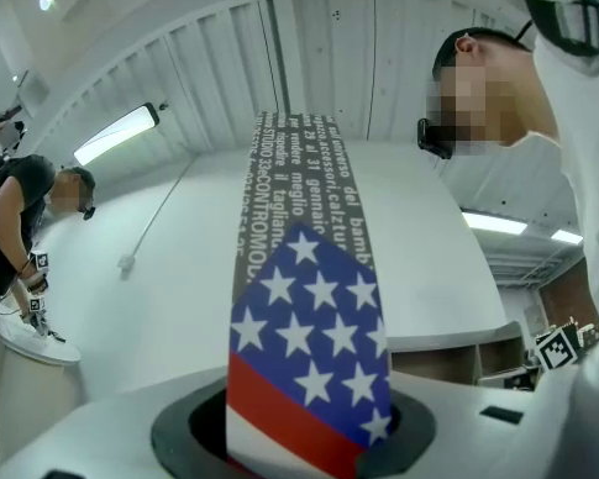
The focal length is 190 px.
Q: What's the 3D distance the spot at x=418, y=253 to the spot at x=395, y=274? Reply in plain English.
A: It comes to 17.0 centimeters.
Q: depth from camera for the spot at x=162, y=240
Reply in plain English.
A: Around 101.3 centimeters.
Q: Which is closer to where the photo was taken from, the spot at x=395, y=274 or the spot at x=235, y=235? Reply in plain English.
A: I'd say the spot at x=395, y=274.
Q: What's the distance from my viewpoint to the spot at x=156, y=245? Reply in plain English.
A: It's 99.3 centimeters away.
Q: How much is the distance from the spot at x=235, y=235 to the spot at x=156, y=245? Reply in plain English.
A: The distance is about 55.9 centimeters.
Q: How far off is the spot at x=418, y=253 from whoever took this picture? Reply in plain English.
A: Around 77.3 centimeters.
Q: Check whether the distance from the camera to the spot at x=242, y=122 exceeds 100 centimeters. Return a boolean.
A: True
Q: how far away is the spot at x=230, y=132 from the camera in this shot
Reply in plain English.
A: Close to 157.8 centimeters.
